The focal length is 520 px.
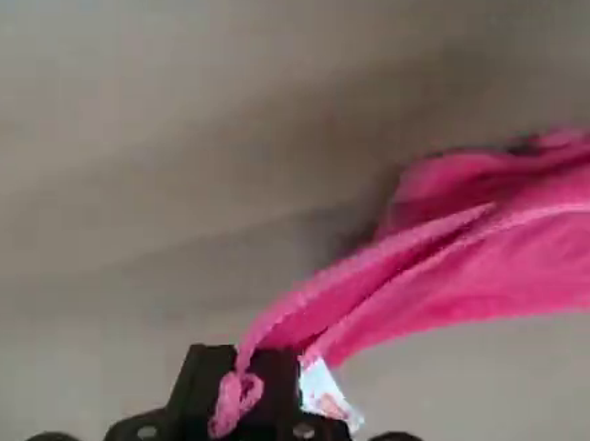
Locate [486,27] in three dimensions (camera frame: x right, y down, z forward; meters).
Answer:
(0.073, -0.073, 0.197)

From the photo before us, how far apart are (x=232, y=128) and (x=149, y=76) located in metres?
0.04

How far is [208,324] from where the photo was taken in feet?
0.94

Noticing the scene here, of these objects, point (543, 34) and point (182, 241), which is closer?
point (543, 34)

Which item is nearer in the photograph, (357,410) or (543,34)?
(543,34)

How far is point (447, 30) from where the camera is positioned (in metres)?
0.20

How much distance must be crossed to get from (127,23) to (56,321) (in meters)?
0.18

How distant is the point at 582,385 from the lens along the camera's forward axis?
0.31 meters

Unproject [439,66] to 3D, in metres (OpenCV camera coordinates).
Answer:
(0.057, -0.061, 0.206)

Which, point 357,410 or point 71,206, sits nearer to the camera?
point 71,206

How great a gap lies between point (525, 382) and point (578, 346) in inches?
1.50

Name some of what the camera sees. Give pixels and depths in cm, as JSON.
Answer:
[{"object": "magenta rag", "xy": [511, 246], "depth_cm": 21.1}]

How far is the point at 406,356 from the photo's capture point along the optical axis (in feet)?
0.98

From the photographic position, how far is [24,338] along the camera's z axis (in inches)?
11.64

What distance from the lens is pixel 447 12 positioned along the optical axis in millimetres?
194

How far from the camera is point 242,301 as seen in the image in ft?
0.91

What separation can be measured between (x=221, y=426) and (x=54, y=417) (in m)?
0.28

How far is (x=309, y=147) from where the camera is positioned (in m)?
0.23
